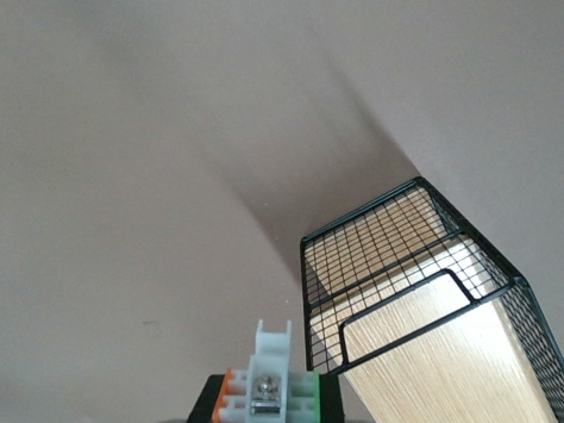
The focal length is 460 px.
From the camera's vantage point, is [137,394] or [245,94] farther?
[137,394]

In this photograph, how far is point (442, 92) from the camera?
1.587 feet

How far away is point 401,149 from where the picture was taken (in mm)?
504

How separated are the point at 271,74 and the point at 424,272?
10.09 inches

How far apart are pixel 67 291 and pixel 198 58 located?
1.055 feet

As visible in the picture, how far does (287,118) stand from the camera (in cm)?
49.7

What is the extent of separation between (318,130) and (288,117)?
35mm

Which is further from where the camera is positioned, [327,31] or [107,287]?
[107,287]

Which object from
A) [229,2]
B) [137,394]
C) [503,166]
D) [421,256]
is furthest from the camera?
[137,394]

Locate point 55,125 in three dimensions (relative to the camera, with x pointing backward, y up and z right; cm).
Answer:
(-50.7, 9.1, -24.1)

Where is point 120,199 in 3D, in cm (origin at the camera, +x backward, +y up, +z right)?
(-53.1, 1.3, -18.2)

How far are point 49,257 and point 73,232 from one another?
0.047 metres

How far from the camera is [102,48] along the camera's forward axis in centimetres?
48.0

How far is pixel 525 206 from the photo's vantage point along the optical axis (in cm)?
52.0

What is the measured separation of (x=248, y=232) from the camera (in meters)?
0.539

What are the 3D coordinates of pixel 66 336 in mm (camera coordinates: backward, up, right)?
(-591, -161, -277)

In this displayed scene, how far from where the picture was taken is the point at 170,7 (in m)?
0.467

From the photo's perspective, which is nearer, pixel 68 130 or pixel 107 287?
pixel 68 130

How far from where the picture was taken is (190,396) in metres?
0.617

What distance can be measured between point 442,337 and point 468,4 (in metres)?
0.323

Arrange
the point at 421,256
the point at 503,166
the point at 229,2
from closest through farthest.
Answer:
the point at 421,256
the point at 229,2
the point at 503,166

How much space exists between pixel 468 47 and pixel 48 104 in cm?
43.8

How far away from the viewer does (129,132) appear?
0.507m
